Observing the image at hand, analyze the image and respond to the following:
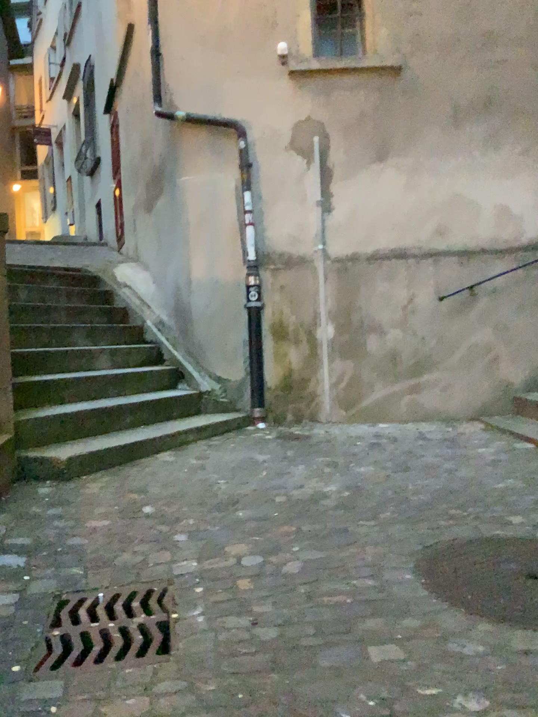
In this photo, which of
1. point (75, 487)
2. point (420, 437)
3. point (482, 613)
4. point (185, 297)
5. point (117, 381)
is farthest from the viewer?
point (185, 297)

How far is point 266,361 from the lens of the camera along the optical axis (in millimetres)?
4664

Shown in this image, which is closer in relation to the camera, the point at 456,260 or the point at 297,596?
the point at 297,596

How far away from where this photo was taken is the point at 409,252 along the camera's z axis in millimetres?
4719

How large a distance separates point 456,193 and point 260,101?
69.7 inches

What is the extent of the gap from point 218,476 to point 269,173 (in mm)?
2696

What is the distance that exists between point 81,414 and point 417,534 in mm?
2263

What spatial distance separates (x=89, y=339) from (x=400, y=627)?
361cm

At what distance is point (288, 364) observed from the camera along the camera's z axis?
15.3 ft

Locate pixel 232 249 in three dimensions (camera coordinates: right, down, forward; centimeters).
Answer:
(-29, -82, 477)

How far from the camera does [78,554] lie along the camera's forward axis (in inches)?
87.6

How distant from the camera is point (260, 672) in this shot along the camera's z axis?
1.43 meters

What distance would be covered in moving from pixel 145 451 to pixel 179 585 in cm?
169

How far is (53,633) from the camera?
5.60ft

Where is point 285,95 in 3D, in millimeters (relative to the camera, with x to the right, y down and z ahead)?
(148, -2098, 4836)

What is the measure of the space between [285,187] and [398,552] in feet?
11.1

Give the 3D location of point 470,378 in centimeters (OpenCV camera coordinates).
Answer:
(159, 22, 461)

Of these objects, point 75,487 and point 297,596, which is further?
point 75,487

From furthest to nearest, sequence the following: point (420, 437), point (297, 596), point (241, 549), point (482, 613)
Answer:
1. point (420, 437)
2. point (241, 549)
3. point (297, 596)
4. point (482, 613)

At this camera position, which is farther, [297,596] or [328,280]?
[328,280]

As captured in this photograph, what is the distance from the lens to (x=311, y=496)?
111 inches

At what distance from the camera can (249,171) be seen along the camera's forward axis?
15.8 feet

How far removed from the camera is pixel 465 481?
2900mm
